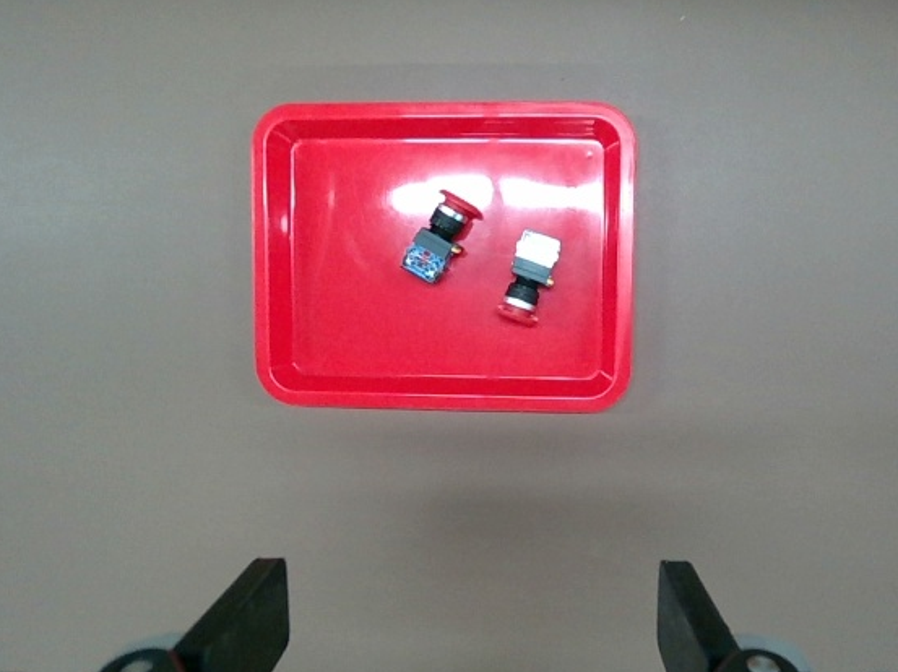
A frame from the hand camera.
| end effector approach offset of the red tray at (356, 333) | 42.0 cm |
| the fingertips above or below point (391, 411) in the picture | below |
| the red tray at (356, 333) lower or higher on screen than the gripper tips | higher |
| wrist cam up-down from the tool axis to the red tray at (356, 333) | 2.8 cm up |
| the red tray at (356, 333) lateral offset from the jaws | 13.6 cm to the left |
